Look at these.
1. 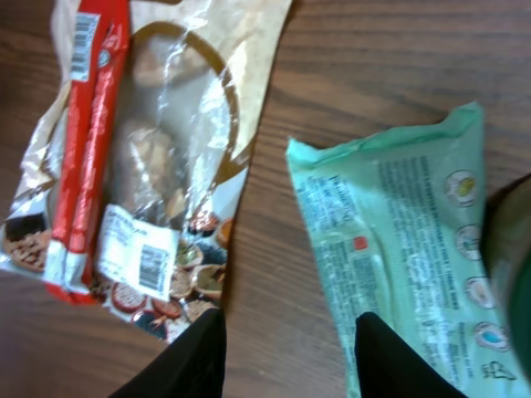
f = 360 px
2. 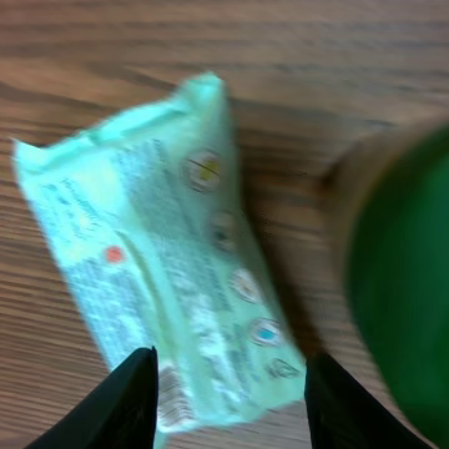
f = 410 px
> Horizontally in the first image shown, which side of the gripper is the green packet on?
right
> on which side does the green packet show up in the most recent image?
left
